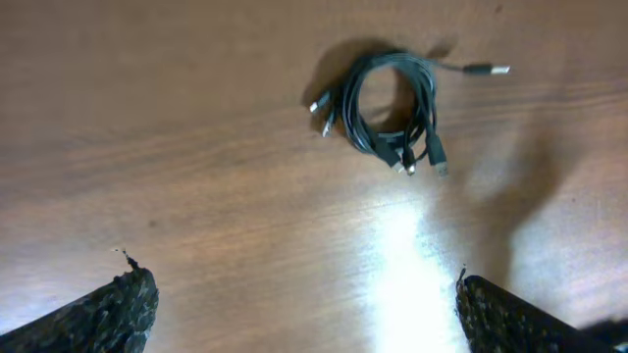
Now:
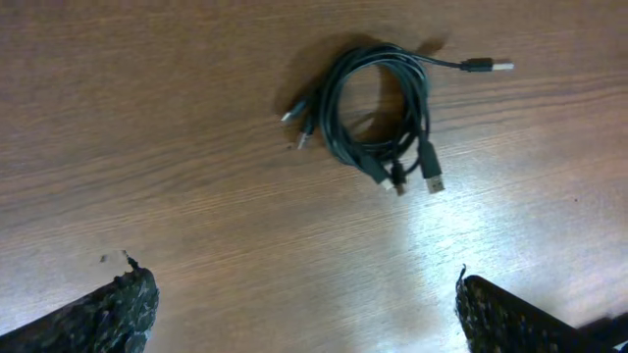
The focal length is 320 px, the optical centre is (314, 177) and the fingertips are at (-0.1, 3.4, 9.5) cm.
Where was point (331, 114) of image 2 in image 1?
[352, 106]
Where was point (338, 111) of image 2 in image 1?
[357, 103]
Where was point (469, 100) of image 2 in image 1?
[472, 102]
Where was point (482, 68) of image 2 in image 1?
[482, 71]
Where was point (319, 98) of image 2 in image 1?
[342, 93]
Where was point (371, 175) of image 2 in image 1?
[385, 159]
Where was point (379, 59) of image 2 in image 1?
[393, 62]
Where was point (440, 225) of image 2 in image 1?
[445, 214]
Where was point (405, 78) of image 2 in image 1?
[416, 79]
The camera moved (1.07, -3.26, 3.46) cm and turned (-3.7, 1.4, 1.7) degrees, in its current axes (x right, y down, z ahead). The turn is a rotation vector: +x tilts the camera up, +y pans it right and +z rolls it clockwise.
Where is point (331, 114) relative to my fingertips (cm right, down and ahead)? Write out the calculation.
Match in image 1: (352, 106)
Lens distortion: small
With the camera's turn undone = (352, 106) rotated by (3.7, -1.4, -1.7) degrees = (342, 83)
Disparity in y = 83 - 114 = -31 px
Pixels from centre = 83 - 177 = -94 px
Depth = (focal length * move down - pixels from centre * move ahead) / disparity = (320 * (-3.26) - (-94) * 3.46) / (-31) = (-1043.2 - (-325.24)) / (-31) = -717.96 / (-31) = 23.2 cm
Right of the camera = (x - centre x) * depth / focal length = (331 - 314) * 23.2 / 320 = 1.2 cm
Down from the camera = (y - centre y) * depth / focal length = (114 - 177) * 23.2 / 320 = -4.6 cm
From the fingertips = (right, down, depth) - fingertips = (1.2, -4.6, 23.2) - (-0.1, 3.4, 9.5) = (1.3, -8.0, 13.7) cm
Between the fingers? no
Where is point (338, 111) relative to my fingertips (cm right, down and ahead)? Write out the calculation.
Match in image 1: (357, 103)
Lens distortion: small
With the camera's turn undone = (357, 103) rotated by (3.7, -1.4, -1.7) degrees = (347, 80)
Disparity in y = 80 - 111 = -31 px
Pixels from centre = 80 - 177 = -97 px
Depth = (focal length * move down - pixels from centre * move ahead) / disparity = (320 * (-3.26) - (-97) * 3.46) / (-31) = (-1043.2 - (-335.62)) / (-31) = -707.58 / (-31) = 22.8 cm
Right of the camera = (x - centre x) * depth / focal length = (338 - 314) * 22.8 / 320 = 1.7 cm
Down from the camera = (y - centre y) * depth / focal length = (111 - 177) * 22.8 / 320 = -4.7 cm
From the fingertips = (right, down, depth) - fingertips = (1.7, -4.7, 22.8) - (-0.1, 3.4, 9.5) = (1.8, -8.1, 13.3) cm
Between the fingers? no
